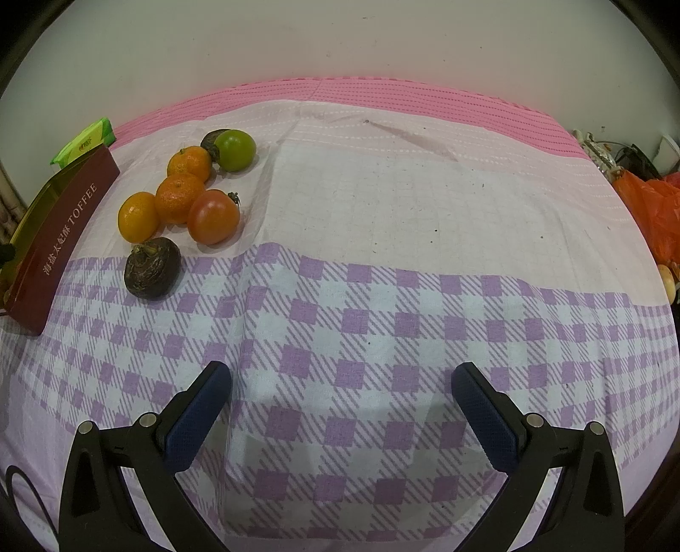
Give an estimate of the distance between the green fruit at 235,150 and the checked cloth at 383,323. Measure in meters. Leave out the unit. 0.171
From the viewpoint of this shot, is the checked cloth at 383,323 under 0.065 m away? No.
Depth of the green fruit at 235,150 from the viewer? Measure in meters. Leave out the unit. 0.175
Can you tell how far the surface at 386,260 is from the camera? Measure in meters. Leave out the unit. 0.148
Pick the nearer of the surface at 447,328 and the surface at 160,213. surface at 447,328
